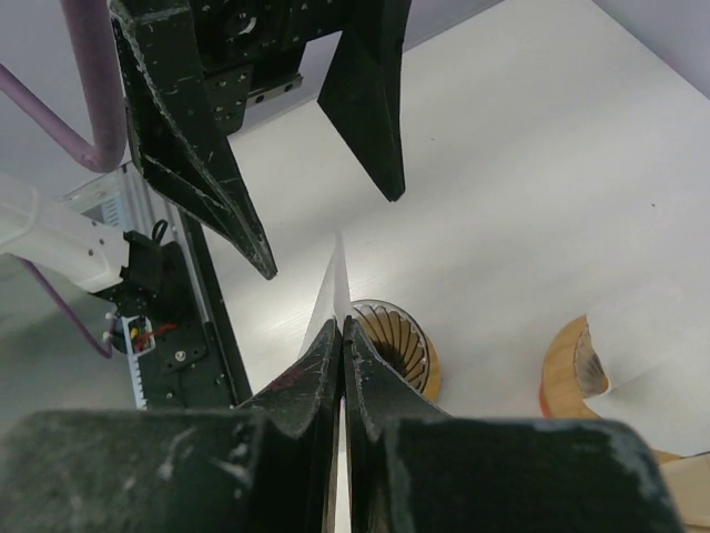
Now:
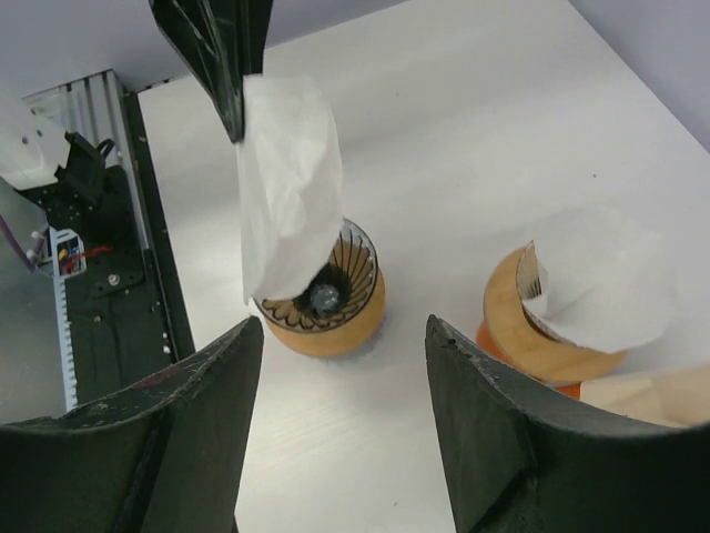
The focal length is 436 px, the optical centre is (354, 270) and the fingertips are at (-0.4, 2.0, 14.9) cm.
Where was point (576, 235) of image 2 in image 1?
[635, 313]
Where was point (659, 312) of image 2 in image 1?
out of view
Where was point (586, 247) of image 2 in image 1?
[647, 323]
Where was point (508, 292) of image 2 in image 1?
[566, 370]
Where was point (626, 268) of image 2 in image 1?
[695, 346]
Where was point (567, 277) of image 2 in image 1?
[629, 353]
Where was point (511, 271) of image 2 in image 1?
[570, 346]
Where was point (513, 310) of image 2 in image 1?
[571, 390]
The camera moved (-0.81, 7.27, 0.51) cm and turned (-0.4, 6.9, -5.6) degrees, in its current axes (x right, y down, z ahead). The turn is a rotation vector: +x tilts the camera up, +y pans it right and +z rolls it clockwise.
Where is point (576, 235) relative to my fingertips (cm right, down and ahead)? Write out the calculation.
In image 1: (635, 313)
Lens distortion: small
Corrected for the turn = (635, 313) rotated by (0.4, -6.9, 5.6) degrees = (561, 330)
Shift in y = 330 - 235 = 95 px
Pixels from centre = 330 - 270 = 60 px
Depth = (focal length * move down - pixels from centre * move ahead) / shift = (436 * 7.27 - 60 * 0.51) / 95 = (3169.72 - 30.6) / 95 = 3139.12 / 95 = 33.0 cm
Right of the camera ≈ 16.9 cm
Down from the camera ≈ -2.6 cm
Offset = (right, down, depth) - fingertips = (16.9, -2.6, 33.0) - (-0.4, 2.0, 14.9) = (17.3, -4.6, 18.1) cm
Would the fingertips close on that exact spot? no
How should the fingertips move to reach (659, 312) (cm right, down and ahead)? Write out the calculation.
In image 1: out of view, so can't triangulate
Estimated depth ≈ 28.5 cm
Right of the camera ≈ 20.2 cm
Down from the camera ≈ 2.8 cm
Offset = (right, down, depth) - fingertips = (20.2, 2.8, 28.5) - (-0.4, 2.0, 14.9) = (20.6, 0.8, 13.6) cm
Would the fingertips close on that exact spot? no
